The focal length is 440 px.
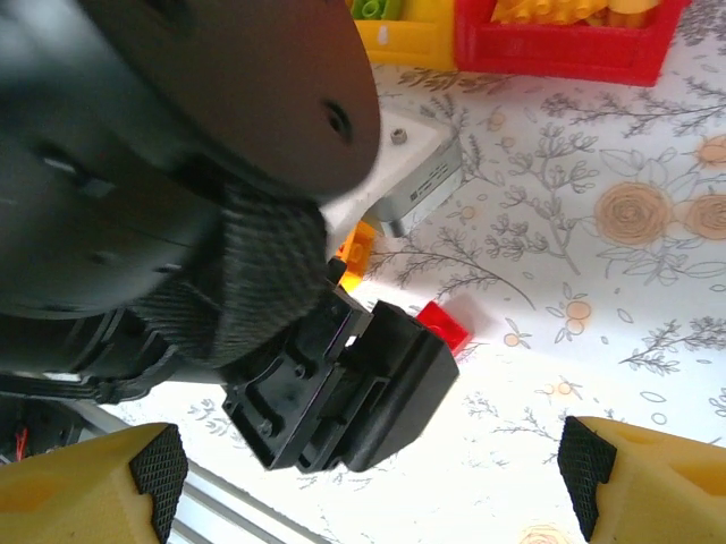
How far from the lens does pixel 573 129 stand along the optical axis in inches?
11.18

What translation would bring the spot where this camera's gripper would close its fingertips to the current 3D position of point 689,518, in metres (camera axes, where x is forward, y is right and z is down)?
(-0.035, 0.042, -0.003)

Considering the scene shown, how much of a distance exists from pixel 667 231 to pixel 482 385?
0.14m

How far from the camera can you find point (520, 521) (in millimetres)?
252

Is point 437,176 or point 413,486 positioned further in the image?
point 413,486

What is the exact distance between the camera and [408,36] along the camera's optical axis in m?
0.30

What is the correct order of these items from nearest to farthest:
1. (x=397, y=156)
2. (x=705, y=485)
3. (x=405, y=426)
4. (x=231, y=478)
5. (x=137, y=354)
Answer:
1. (x=705, y=485)
2. (x=137, y=354)
3. (x=397, y=156)
4. (x=405, y=426)
5. (x=231, y=478)

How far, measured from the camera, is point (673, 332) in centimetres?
24.0

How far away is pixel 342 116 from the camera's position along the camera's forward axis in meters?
0.07

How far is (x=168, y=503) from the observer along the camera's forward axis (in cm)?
8.7

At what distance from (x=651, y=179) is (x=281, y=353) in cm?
24.0

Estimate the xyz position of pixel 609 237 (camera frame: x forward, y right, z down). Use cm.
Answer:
(26.2, 14.5, -2.0)

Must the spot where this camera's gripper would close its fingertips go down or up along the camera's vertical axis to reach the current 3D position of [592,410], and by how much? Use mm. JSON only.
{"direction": "down", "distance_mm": 43}

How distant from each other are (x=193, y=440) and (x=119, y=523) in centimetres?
32.1

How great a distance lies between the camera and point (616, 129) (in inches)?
10.73

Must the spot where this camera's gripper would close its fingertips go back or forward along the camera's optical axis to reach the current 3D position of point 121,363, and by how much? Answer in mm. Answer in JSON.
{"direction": "forward", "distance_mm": 23}

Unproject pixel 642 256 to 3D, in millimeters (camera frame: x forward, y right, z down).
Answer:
(253, 159, -9)

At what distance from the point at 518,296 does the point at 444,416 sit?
9.0 centimetres

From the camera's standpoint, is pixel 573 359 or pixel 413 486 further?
pixel 413 486

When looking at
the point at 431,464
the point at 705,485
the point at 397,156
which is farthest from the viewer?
the point at 431,464

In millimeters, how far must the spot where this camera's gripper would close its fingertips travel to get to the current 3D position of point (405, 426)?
81

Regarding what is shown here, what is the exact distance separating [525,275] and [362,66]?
0.23 meters

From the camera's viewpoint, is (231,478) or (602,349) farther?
(231,478)

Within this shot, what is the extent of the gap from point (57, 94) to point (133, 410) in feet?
1.38

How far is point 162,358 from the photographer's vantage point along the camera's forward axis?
0.405 feet

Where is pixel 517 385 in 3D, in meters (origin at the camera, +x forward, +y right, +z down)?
(0.267, 0.092, 0.069)

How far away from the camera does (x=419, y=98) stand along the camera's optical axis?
1.102 feet
